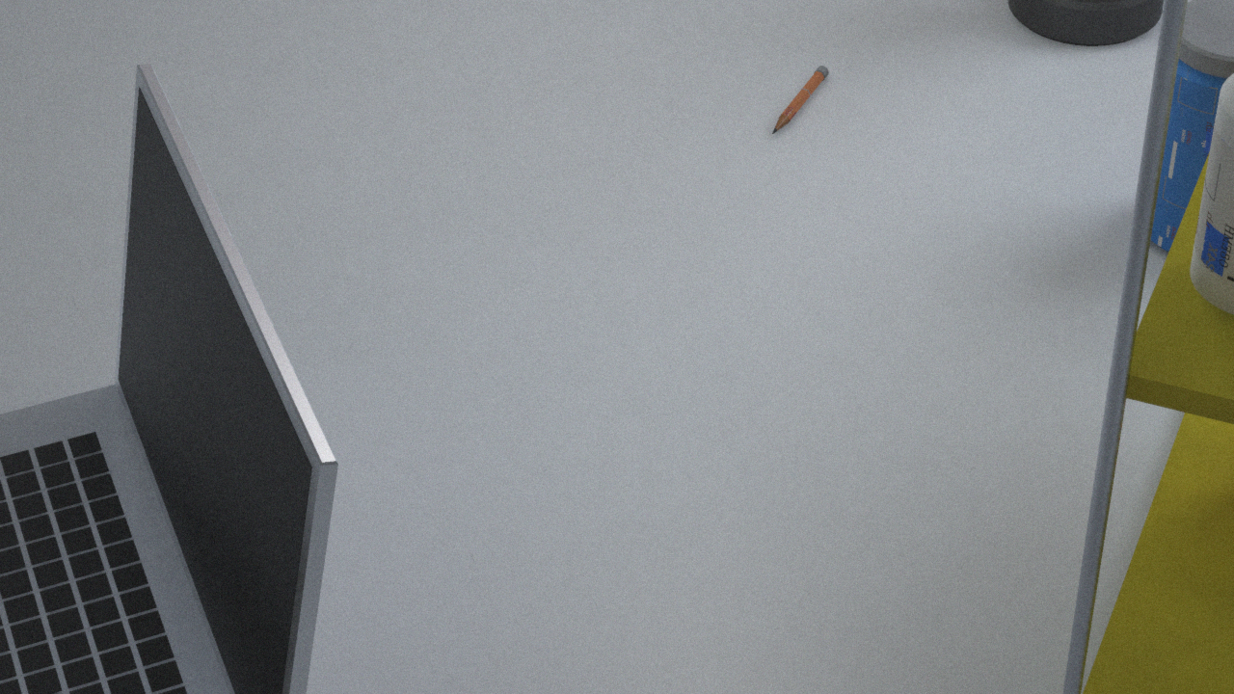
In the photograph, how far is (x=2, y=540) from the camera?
1231mm

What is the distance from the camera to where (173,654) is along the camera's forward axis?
1.163 m

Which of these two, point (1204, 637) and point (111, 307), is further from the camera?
point (111, 307)

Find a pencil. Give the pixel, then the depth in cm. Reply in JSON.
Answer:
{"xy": [801, 97], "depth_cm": 155.5}

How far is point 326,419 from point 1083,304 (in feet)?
1.502

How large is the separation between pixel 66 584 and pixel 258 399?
0.224 m

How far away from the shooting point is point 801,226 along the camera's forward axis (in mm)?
1456

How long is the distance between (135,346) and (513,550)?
240mm

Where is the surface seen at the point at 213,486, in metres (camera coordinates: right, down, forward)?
(-0.199, 0.069, 1.137)

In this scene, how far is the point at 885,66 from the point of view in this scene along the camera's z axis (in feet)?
5.242

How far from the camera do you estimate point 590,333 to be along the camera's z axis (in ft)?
4.518

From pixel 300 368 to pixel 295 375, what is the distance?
0.345 m

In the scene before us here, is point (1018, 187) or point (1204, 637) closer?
point (1204, 637)

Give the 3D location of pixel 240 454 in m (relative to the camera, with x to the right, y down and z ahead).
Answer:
(-0.177, 0.051, 1.084)

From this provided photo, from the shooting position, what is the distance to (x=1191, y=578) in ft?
3.901

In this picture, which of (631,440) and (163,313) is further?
(631,440)

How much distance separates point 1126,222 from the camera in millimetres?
1451

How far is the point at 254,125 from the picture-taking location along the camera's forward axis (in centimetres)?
155.9
